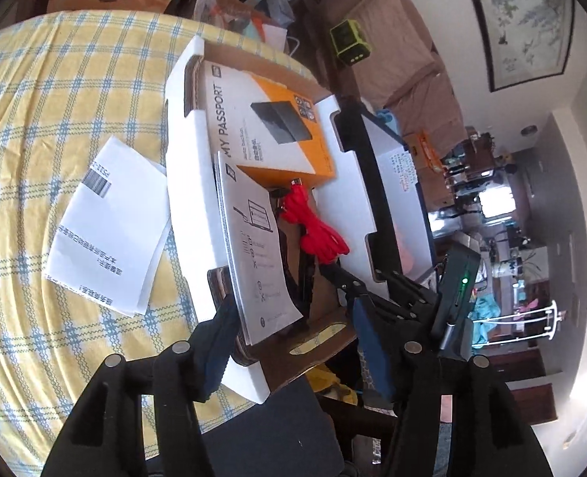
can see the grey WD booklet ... Yes
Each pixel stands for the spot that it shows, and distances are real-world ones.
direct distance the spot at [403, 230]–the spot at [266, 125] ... 19.6 in
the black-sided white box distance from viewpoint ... 23.4 in
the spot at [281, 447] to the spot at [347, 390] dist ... 29.7 in
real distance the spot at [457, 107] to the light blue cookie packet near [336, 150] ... Not found
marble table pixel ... No marble table in view
